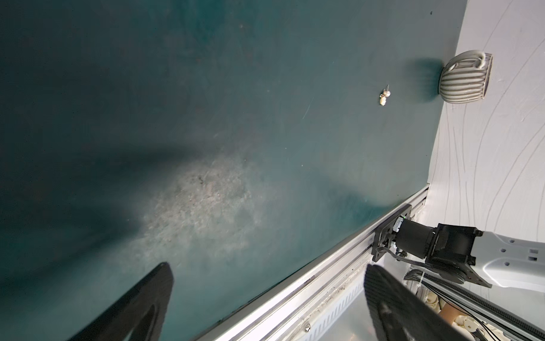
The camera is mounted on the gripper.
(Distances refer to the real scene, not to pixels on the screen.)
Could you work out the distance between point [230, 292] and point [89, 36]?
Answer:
175 mm
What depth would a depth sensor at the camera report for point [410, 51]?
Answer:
307 mm
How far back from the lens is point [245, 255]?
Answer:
170 mm
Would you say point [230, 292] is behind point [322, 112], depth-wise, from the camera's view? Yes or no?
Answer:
no
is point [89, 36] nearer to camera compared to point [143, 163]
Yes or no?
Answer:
yes
